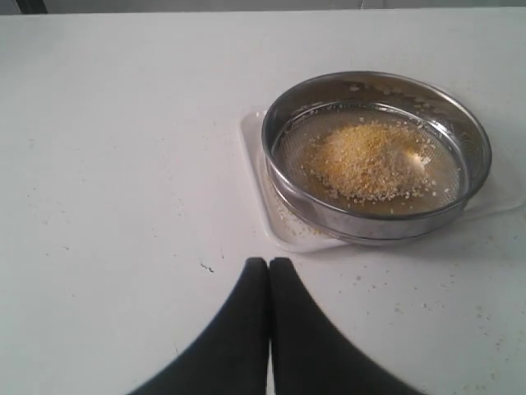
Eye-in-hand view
Which side of the sieve at column 452, row 148 do I put my fingers on to slide it closer to the gripper, left or right, in the camera view?
Right

If I tell the robot to shift its gripper leftward in the camera frame, will that help it reach the sieve at column 452, row 148?
No

